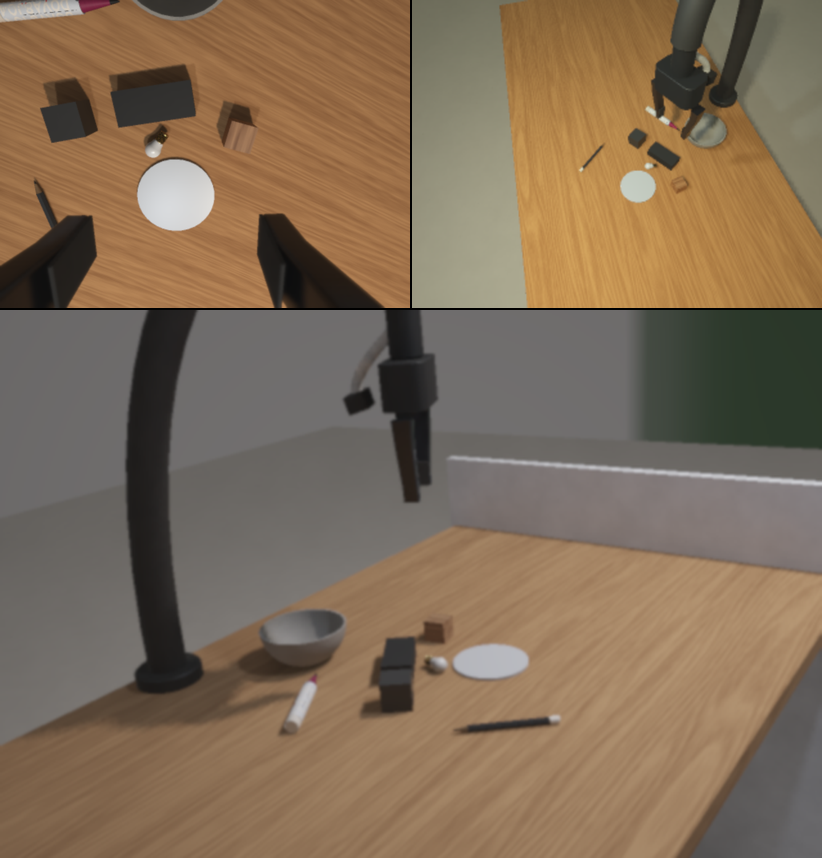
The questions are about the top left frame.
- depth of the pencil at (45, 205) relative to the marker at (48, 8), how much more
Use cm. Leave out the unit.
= 6.6
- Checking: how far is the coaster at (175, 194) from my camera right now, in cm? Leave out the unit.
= 35.2
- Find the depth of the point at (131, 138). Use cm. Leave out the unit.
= 33.6
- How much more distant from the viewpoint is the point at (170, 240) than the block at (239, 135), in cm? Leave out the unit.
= 6.7
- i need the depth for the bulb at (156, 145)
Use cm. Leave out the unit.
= 32.2
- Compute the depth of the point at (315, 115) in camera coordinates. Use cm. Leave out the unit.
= 33.5
